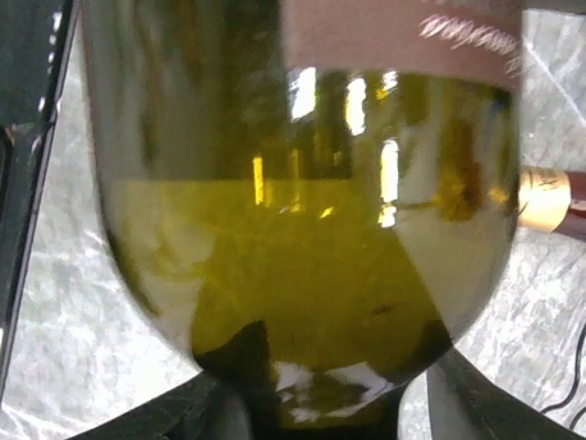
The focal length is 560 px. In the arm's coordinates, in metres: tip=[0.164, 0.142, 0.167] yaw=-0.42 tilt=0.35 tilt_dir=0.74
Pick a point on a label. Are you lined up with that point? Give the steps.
Label: pixel (411, 24)
Going straight down, the gripper lands at: (345, 350)
Gap right in the image: about 0.006 m
Gap up in the image: about 0.086 m
Image right, in the arm's axes = (cos(yaw), sin(yaw)) = (cos(-0.42), sin(-0.42)) = (0.913, -0.408)
Image up, in the arm's axes = (-sin(yaw), cos(yaw)) = (0.408, 0.913)
Move = gap right * image right + gap up * image up = 0.006 * (0.913, -0.408) + 0.086 * (0.408, 0.913) = (0.041, 0.076) m
Target = tip + move = (0.164, 0.142) + (0.041, 0.076) = (0.205, 0.218) m
Length of the move = sqrt(0.041^2 + 0.076^2) = 0.086 m
Lined up (within 0.02 m)? 0.086 >= 0.02, so no
